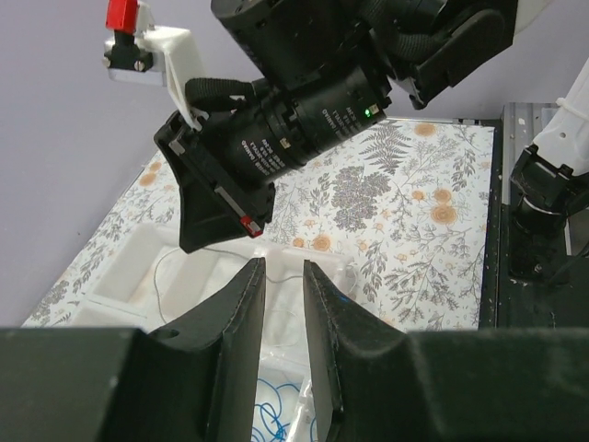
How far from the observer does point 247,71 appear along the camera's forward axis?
2.753ft

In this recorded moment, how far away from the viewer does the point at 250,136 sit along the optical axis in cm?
23.6

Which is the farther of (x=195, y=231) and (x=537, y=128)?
(x=537, y=128)

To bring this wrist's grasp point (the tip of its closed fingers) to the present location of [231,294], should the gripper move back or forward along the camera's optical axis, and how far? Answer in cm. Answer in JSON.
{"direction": "back", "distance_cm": 4.8}

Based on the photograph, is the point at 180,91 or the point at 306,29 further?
the point at 180,91

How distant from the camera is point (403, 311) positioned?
0.500m

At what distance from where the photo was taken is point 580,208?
1.473 ft

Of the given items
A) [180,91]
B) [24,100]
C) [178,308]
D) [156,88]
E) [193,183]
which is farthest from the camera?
[156,88]

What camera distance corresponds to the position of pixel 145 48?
213 millimetres

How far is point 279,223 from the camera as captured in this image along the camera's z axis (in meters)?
0.642

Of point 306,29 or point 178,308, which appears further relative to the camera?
point 178,308

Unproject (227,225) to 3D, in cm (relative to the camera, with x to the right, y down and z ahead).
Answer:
(-4.8, 0.1, 29.3)

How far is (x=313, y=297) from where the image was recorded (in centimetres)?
10.2

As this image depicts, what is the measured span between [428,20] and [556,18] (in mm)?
561

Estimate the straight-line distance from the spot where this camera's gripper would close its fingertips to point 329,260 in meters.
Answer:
0.379

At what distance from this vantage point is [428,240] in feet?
1.836

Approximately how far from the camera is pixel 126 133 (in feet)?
2.591

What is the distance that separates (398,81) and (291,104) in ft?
0.219

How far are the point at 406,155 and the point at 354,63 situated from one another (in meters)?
0.513

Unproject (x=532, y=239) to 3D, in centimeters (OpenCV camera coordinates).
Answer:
(35.5, 2.2, 51.6)

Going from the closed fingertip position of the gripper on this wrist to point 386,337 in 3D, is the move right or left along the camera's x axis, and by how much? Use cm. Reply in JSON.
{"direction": "right", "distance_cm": 2.1}

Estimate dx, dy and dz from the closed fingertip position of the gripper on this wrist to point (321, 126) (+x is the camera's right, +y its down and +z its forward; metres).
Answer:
(0.023, -0.079, 0.076)

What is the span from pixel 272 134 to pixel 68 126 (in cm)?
60.5

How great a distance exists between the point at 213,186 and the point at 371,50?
0.437 feet

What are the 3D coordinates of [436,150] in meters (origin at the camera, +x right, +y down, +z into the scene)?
(0.279, -0.138, 0.672)

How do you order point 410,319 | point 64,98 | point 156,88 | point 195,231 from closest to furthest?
point 195,231 → point 410,319 → point 64,98 → point 156,88

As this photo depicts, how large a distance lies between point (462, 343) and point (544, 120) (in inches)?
31.76
